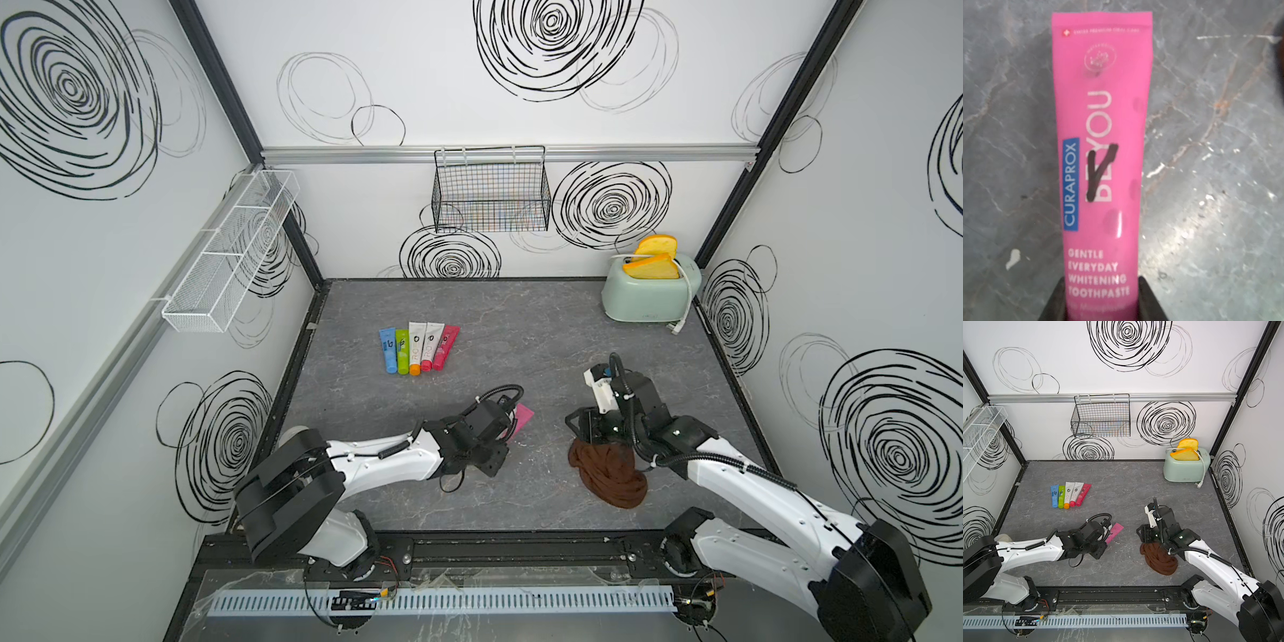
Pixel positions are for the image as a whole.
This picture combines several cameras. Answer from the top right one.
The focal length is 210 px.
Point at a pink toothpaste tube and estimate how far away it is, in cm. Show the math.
Position in the image: (1100, 140)
Opposite edges: (1059, 183), (1140, 182)
Span in pixels = √((1140 - 1059)² + (183 - 182)²) = 81 px
Real span ≈ 3.1 cm
Distance from the camera = focal length · real span / span in pixels = 210 · 3.1 / 81 = 8.0 cm
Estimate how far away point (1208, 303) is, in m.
0.130
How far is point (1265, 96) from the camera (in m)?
0.144
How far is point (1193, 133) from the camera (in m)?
0.137
